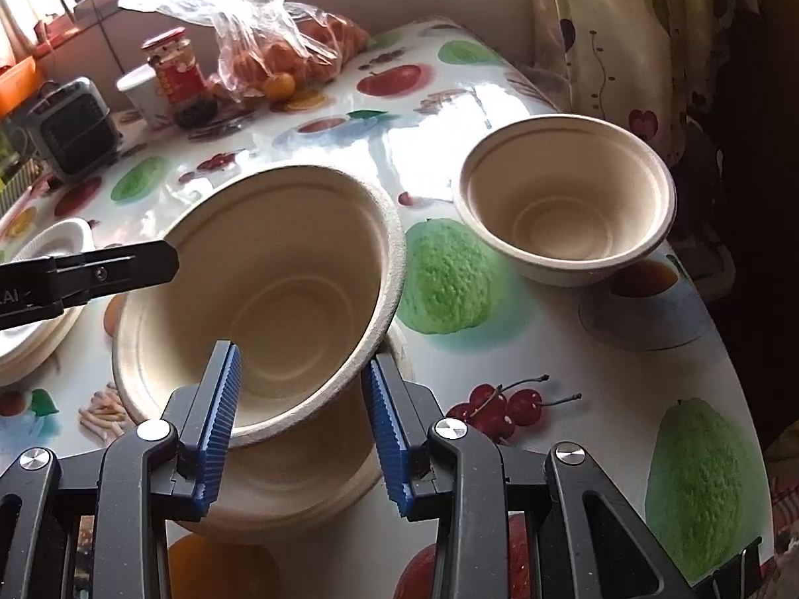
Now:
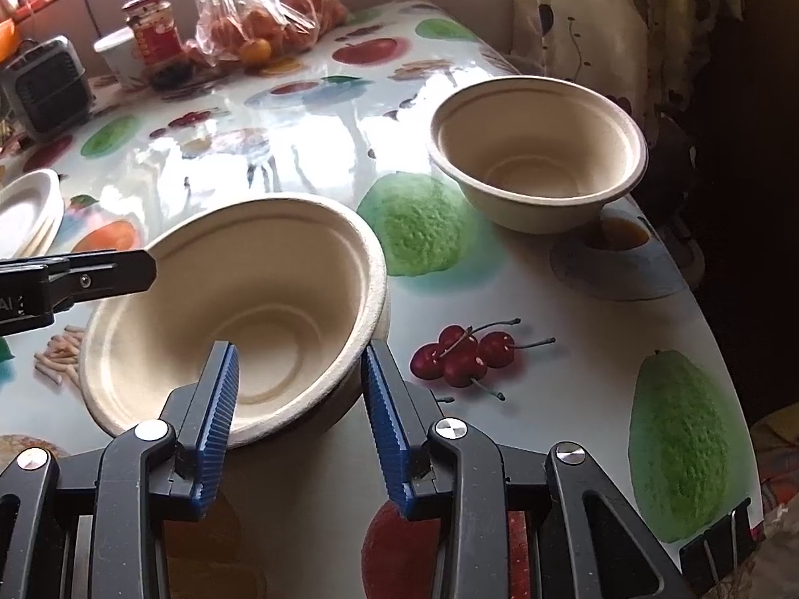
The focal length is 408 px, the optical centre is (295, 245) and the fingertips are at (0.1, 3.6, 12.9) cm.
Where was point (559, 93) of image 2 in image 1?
[589, 132]
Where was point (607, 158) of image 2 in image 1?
[636, 202]
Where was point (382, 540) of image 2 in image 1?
[410, 589]
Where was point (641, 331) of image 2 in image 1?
[665, 381]
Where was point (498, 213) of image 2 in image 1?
[528, 270]
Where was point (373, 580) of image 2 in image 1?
out of view
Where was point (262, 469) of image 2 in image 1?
[301, 534]
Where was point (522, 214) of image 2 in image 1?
[552, 274]
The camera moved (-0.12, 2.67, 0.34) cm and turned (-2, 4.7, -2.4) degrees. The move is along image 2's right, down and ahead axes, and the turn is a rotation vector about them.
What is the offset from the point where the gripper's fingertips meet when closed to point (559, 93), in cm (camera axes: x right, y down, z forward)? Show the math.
Same point in image 1: (589, 132)
Lens distortion: too large to triangulate
Depth ~ 21.1 cm
Right of the camera ~ 17.2 cm
Down from the camera ~ -9.9 cm
From the fingertips = (right, down, depth) - fingertips = (17.2, -9.9, 21.1) - (0.1, 3.6, 12.9) = (17.1, -13.5, 8.2) cm
Is that point where the fingertips would close? no
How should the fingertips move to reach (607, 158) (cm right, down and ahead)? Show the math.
Same point in image 1: (636, 202)
Lens distortion: too large to triangulate
Depth ~ 18.4 cm
Right of the camera ~ 18.3 cm
Down from the camera ~ -5.1 cm
From the fingertips = (right, down, depth) - fingertips = (18.3, -5.1, 18.4) - (0.1, 3.6, 12.9) = (18.2, -8.7, 5.5) cm
Is that point where the fingertips would close? no
